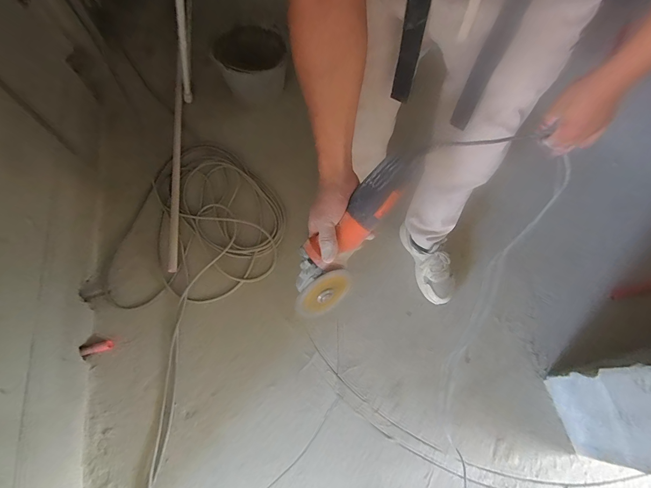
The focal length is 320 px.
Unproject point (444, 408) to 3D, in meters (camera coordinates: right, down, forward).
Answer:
(0.330, 0.457, 0.888)

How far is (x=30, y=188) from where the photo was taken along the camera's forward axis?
976 mm

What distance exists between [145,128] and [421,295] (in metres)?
1.405

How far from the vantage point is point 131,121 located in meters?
1.420

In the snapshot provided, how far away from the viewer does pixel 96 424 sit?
87.3cm

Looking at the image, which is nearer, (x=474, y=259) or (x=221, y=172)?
(x=474, y=259)

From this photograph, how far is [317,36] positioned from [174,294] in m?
0.881

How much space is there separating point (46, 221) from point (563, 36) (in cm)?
129.0

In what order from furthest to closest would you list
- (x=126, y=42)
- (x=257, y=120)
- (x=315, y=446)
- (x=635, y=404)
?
(x=126, y=42) > (x=257, y=120) > (x=315, y=446) > (x=635, y=404)

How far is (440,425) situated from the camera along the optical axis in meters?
0.877

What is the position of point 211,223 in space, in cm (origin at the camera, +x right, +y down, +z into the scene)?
(-39.3, -7.1, 110.5)

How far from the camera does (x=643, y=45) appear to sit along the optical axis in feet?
1.323

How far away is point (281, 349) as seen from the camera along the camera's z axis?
96.0 cm

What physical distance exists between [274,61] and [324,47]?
1051mm

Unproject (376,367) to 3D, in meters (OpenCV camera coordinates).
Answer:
(0.151, 0.365, 0.945)

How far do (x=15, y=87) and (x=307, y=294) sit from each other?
1294 mm

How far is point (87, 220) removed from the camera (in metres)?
1.126

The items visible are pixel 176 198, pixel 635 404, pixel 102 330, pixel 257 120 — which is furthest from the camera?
pixel 257 120

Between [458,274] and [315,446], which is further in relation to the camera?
[458,274]

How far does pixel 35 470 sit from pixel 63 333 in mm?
322

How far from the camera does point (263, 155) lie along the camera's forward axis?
124.6 cm

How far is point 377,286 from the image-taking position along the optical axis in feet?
3.415

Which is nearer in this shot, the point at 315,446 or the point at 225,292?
the point at 315,446
